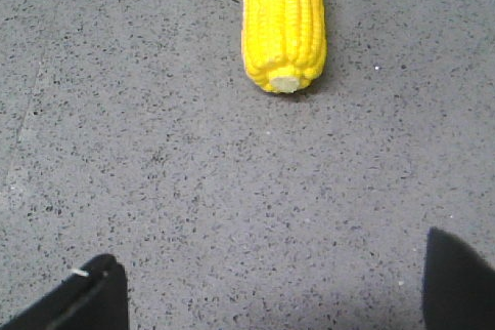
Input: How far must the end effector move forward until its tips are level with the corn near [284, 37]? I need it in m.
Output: Roughly 0.199 meters ahead of the tips.
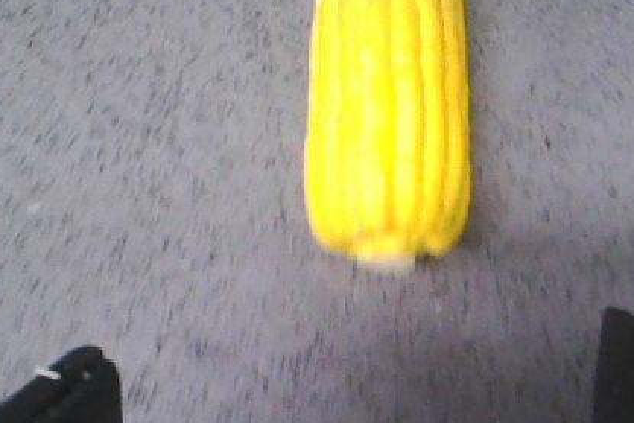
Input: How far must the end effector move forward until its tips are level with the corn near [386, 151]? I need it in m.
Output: Roughly 0.109 meters ahead of the tips.
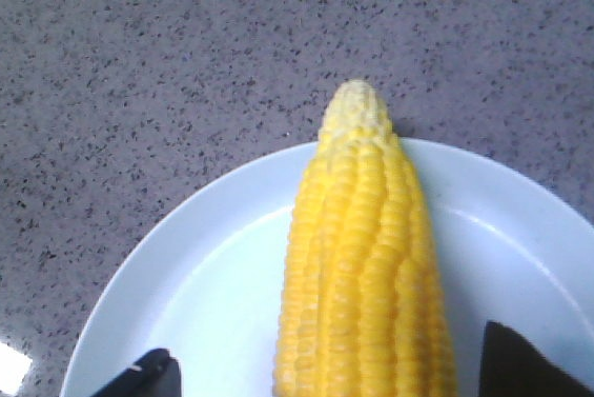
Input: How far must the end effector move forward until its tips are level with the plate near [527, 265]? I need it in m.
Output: Roughly 0.056 meters ahead of the tips.
